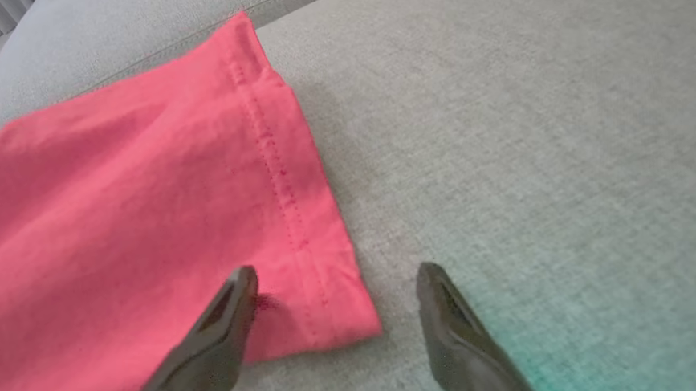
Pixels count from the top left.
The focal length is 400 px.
Work out how far the point at (x=584, y=23) is from the point at (x=540, y=245). Measure in cm. No need to be exact. Reply in plain English. -> distance from the point at (x=584, y=23) to the point at (x=540, y=245) is roughly 12 cm
distance from camera to the point at (x=341, y=230)? Measure in cm. No need to be exact. Reply in plain English. -> The camera is separated from the point at (x=341, y=230) by 12 cm.
Based on this photo, what's the distance between the point at (x=523, y=279) and the point at (x=341, y=230)? Measure in cm. No need to be exact. Reply in plain English. -> Taking depth into account, the point at (x=523, y=279) and the point at (x=341, y=230) are 5 cm apart.
Need depth of the point at (x=523, y=279) from the camera. Measure in cm. No need to be exact. Reply in plain English. -> The point at (x=523, y=279) sits 10 cm from the camera.
Is it more than 30 cm from the camera to the point at (x=645, y=172)? -> nope
How much extra distance from the camera does the point at (x=584, y=23) have compared with the point at (x=241, y=165)? Measure in cm. No need to be exact. Reply in plain English. -> The extra depth of the point at (x=584, y=23) over the point at (x=241, y=165) is 5 cm.
How much more remote from the camera is the point at (x=633, y=77) than the point at (x=540, y=245)? Measure in cm. No need to be exact. Reply in plain English. -> Along the optical axis, the point at (x=633, y=77) lies beyond the point at (x=540, y=245) by 4 cm.
Report the point-to-point distance between the point at (x=241, y=165) and the point at (x=633, y=77). Measure in cm. No need to be exact. Reply in plain English. -> From the point at (x=241, y=165) to the point at (x=633, y=77) it is 14 cm.
